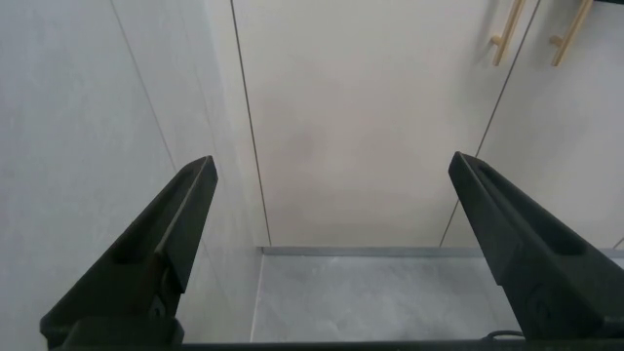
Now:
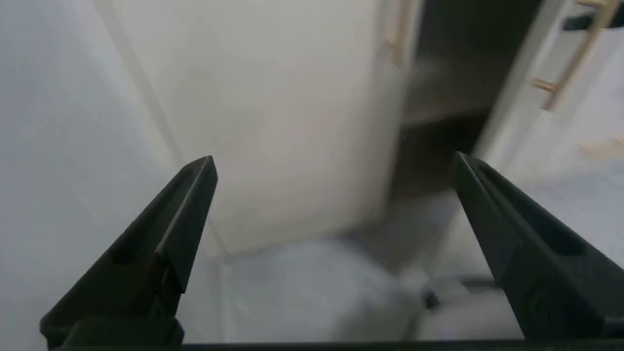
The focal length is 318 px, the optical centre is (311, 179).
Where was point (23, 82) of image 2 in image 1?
out of view
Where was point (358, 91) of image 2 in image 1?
[444, 89]
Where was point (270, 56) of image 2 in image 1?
[362, 32]
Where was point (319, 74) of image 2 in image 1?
[407, 62]
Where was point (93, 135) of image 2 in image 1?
[183, 59]
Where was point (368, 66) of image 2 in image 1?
[460, 63]
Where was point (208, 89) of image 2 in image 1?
[293, 56]
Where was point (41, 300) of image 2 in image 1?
[101, 173]
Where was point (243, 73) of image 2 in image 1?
[331, 46]
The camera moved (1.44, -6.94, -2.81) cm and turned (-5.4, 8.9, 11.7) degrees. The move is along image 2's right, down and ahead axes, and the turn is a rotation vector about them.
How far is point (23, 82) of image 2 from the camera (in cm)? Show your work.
Match in image 1: out of view, so can't triangulate
Estimated depth ≈ 21.6 cm
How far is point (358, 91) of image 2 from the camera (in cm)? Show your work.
Match in image 1: (444, 89)
Lens distortion: small
Corrected for the turn = (444, 89) rotated by (5.4, -8.9, -11.7) degrees = (370, 41)
Shift in y = 41 - 91 = -50 px
Pixels from centre = 41 - 179 = -138 px
Depth = (focal length · move down - pixels from centre · move ahead) / shift = (318 · (-6.94) - (-138) · (-2.81)) / (-50) = (-2206.92 - 387.78) / (-50) = -2594.7 / (-50) = 51.9 cm
